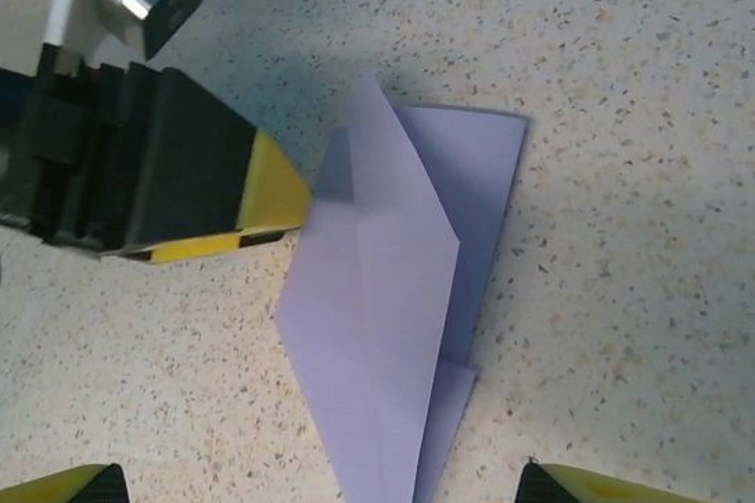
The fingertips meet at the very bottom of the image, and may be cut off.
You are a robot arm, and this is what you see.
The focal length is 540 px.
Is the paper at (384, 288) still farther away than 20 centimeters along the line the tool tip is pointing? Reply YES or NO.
NO
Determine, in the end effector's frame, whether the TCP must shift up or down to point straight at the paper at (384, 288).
down
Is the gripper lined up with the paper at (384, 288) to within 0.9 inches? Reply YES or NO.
NO
